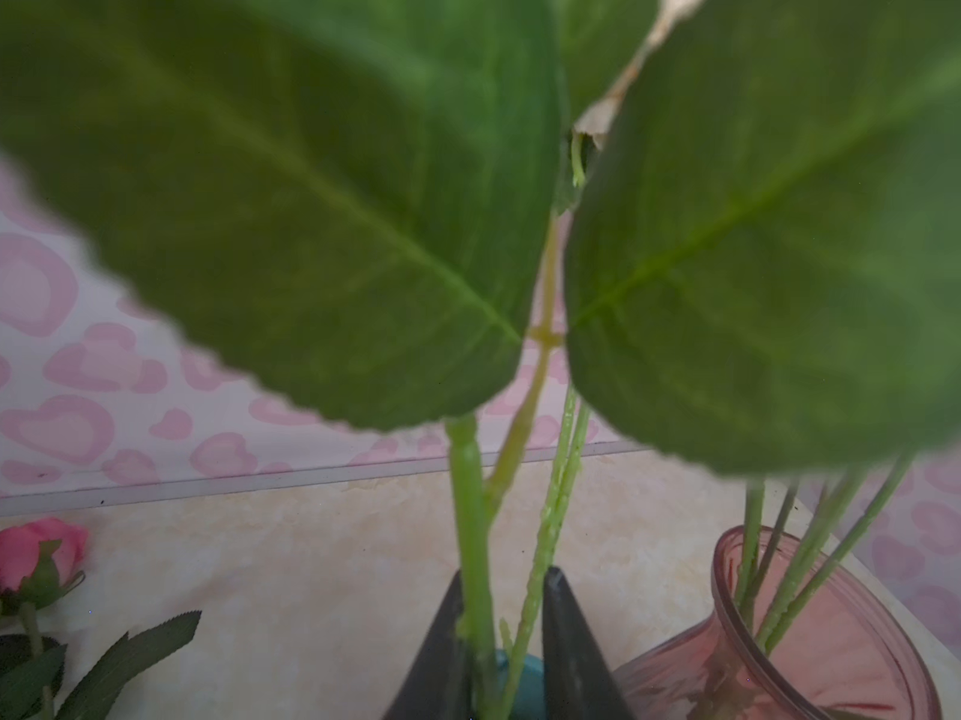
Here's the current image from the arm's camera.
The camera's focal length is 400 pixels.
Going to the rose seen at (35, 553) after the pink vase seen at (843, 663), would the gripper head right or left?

left

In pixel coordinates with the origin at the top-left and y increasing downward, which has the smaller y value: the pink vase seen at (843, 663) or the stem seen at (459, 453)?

the stem

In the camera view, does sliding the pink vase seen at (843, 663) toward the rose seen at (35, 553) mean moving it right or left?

left

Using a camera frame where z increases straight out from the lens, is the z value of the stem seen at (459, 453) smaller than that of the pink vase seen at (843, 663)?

yes

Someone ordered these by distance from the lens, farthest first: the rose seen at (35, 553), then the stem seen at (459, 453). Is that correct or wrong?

correct

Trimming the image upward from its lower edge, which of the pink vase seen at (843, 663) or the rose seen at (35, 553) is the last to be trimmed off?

the rose

